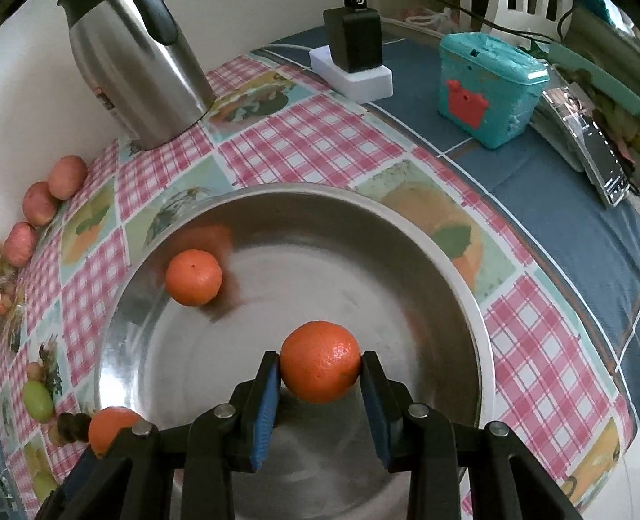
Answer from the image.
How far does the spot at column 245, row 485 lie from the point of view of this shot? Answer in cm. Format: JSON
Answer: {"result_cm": 11.7}
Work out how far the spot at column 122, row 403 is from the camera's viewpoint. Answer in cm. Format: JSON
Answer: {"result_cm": 13.2}
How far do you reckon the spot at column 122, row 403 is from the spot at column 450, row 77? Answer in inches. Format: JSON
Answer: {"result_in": 13.6}
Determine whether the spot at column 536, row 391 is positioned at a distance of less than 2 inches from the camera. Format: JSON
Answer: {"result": false}
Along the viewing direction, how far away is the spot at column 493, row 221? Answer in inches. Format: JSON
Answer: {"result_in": 6.4}
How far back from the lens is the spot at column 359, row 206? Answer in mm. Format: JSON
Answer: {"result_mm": 144}
